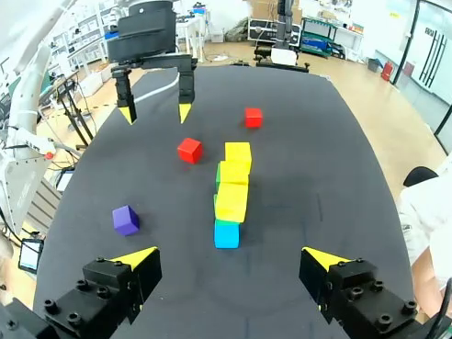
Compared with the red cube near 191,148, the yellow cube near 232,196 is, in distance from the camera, closer.
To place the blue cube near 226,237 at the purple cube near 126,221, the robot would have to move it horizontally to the left in the image.
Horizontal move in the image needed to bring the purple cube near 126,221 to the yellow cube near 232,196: right.
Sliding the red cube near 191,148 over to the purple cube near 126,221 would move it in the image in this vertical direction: down.
